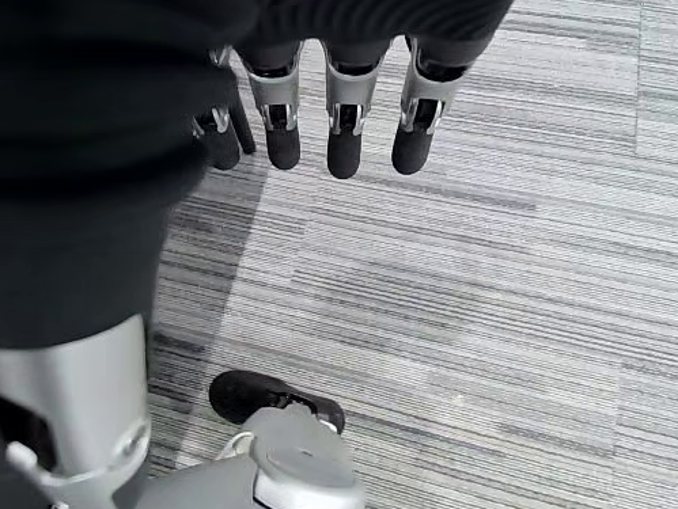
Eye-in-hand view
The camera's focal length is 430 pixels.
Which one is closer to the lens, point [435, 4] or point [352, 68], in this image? Point [435, 4].
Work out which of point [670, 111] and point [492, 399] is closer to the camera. Point [492, 399].
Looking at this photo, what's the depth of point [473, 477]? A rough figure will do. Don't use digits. Fifty-three centimetres.
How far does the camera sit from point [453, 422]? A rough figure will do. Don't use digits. Fifty-five centimetres.
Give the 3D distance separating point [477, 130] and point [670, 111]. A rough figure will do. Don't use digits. Twenty-eight centimetres.
